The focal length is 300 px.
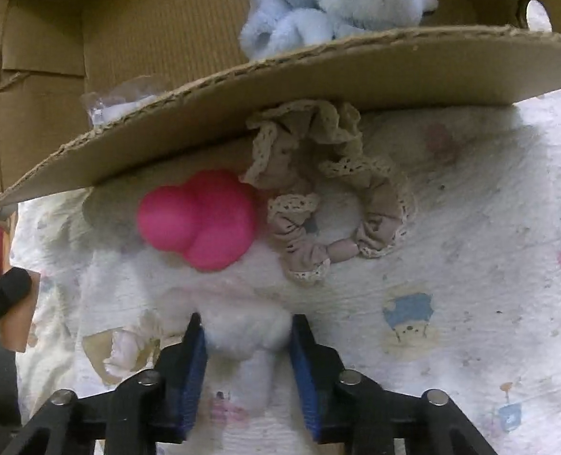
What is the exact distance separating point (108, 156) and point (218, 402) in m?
0.122

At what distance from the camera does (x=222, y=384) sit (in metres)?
0.126

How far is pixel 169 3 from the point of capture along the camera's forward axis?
0.146 m

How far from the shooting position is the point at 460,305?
0.091 meters

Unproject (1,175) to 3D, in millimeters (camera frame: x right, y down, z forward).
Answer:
(-169, -37, 118)

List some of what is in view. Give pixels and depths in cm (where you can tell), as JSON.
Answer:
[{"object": "pink squishy toy", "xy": [200, 221], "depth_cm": 11.3}, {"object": "white fluffy toy", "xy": [245, 336], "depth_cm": 10.8}, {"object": "cream scrunchie", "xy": [121, 350], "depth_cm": 12.1}, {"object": "open cardboard box", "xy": [300, 75], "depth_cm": 5.4}, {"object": "beige lace scrunchie", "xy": [329, 200]}]

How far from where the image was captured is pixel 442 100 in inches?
3.75

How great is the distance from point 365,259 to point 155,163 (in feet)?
0.408

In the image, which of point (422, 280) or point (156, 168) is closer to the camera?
point (422, 280)

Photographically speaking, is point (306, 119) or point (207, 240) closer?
point (306, 119)

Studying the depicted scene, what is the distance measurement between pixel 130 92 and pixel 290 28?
123 mm

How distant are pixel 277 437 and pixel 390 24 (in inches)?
6.49

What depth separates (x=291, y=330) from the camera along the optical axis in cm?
11.1

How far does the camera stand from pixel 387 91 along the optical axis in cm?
7.9

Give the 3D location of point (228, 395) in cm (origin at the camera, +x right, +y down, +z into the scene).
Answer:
(-2.3, 8.1, 12.3)

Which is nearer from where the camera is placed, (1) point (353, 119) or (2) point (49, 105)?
(1) point (353, 119)

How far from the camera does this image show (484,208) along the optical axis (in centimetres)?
9.2

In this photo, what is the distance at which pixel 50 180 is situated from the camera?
0.098 meters
